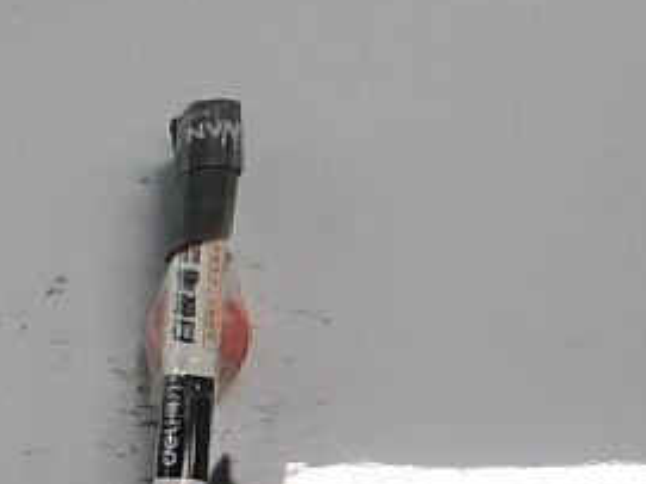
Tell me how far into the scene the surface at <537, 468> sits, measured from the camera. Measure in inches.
About 13.3 inches
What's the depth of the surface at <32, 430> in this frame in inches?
About 12.8 inches
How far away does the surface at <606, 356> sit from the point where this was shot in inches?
About 13.8 inches
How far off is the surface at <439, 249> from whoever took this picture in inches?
About 13.9 inches
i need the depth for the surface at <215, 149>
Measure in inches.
About 12.7 inches
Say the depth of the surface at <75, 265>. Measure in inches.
About 13.4 inches
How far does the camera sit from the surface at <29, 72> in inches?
About 14.0 inches
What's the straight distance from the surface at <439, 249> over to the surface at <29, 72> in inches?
About 5.3 inches
